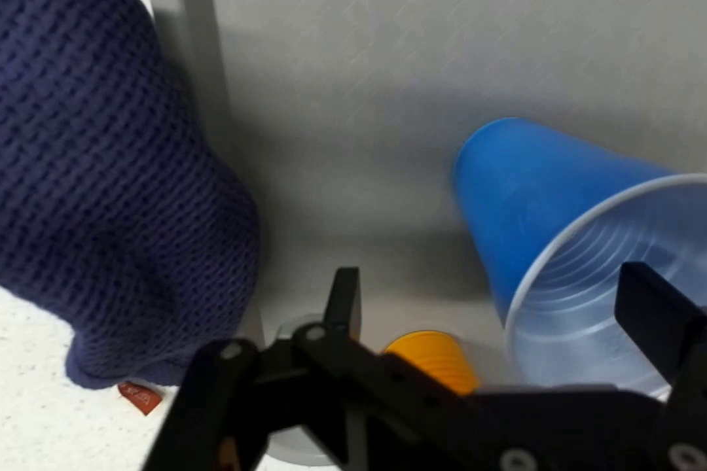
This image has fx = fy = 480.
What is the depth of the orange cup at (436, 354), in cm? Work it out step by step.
Actual span ≈ 5.1 cm
Edge pixels: (403, 336), (477, 377)
Span in the image = √((477 - 403)² + (377 - 336)²) = 85 px
Distance from the camera = focal length × actual span / span in the image = 480 × 5.1 / 85 = 28.8 cm
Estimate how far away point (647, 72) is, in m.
0.241
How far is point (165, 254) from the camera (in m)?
0.181
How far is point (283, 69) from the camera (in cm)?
21.1
